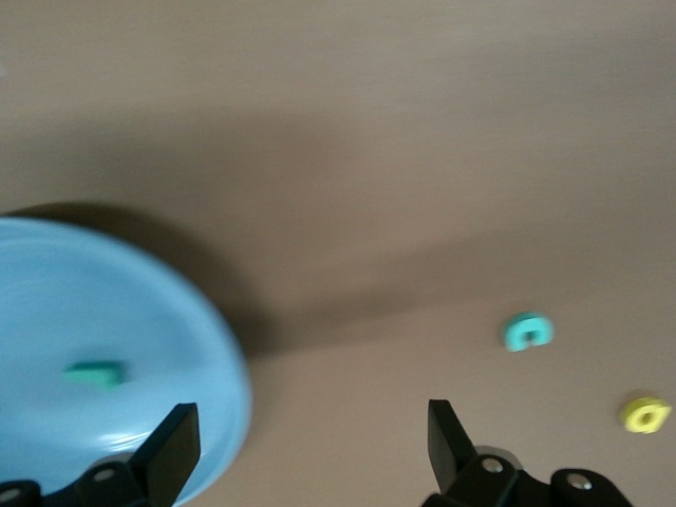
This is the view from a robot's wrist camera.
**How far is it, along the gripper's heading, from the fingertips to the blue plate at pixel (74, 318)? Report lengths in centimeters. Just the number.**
6

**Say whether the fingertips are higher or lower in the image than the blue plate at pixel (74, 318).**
lower

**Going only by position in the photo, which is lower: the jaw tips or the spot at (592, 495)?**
the spot at (592, 495)

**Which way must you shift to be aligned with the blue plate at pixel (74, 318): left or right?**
left

